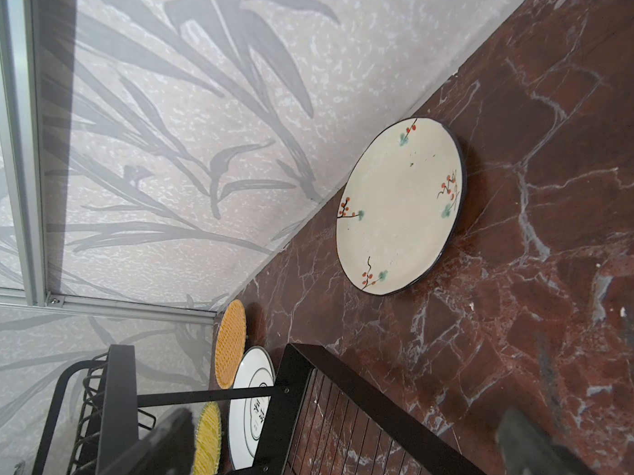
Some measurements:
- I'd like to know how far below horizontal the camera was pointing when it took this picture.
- 30°
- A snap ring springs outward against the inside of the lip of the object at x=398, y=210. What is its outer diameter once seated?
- 180 mm
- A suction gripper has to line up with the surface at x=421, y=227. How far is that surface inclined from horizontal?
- 5°
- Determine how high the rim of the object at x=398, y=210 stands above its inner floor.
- 13 mm
